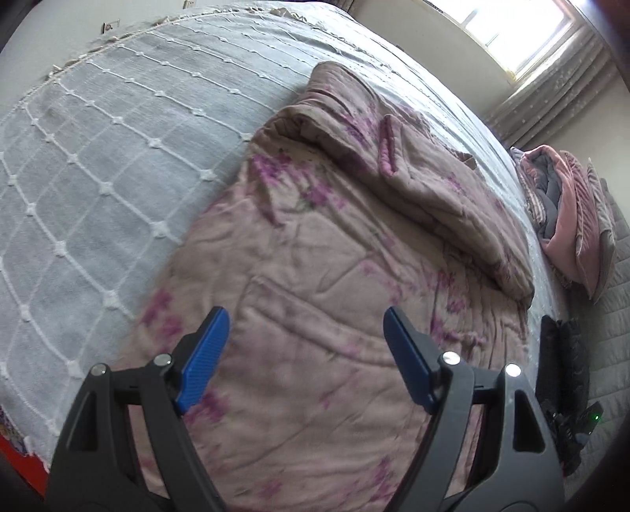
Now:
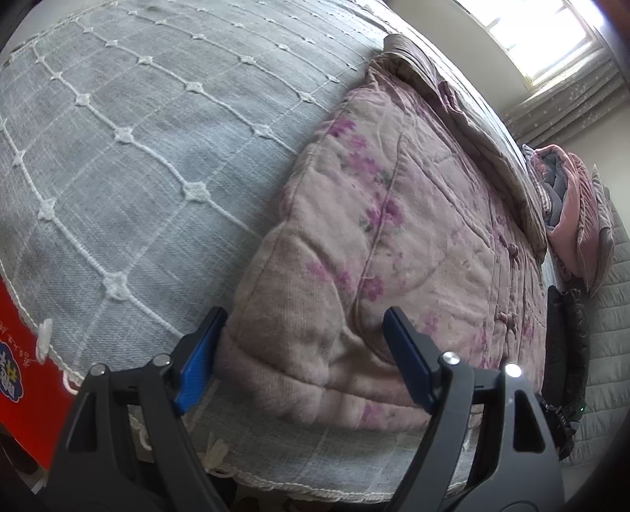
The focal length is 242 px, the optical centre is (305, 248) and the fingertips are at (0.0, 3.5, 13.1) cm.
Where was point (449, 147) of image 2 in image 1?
[361, 244]
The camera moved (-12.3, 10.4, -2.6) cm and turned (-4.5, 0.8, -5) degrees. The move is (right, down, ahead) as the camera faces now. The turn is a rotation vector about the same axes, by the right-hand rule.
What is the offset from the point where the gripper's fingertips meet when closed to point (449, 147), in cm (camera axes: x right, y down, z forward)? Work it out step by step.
Same point in image 1: (361, 244)
Lens distortion: too large to triangulate
Depth by eye ≈ 23.7 cm
Right of the camera ≈ 17.5 cm
Down from the camera ≈ -12.2 cm
From the fingertips = (right, down, depth) − fingertips = (17.5, -12.2, 23.7) − (0.0, 3.5, 13.1) = (17.5, -15.7, 10.6) cm
Would closing now pinch that exact spot? no
